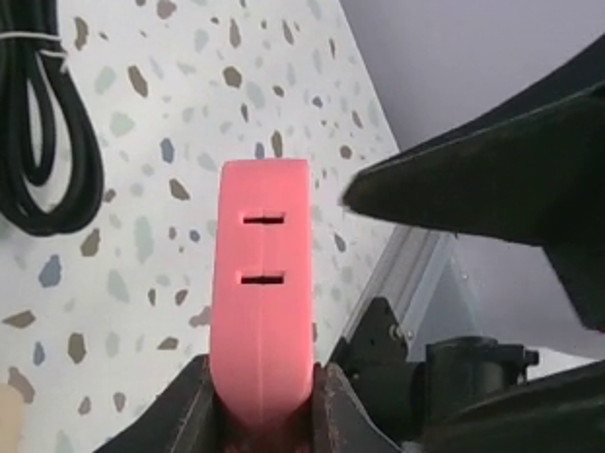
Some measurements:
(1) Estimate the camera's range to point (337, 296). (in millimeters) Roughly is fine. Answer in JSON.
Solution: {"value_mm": 635}
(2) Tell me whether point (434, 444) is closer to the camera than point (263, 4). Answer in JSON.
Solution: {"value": true}
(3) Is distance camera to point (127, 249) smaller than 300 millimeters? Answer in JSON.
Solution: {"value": false}
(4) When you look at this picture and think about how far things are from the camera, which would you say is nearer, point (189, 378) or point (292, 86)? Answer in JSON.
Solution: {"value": "point (189, 378)"}
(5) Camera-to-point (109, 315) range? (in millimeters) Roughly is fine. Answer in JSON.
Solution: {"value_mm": 421}
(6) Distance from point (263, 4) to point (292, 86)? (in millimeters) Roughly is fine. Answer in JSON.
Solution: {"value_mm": 67}
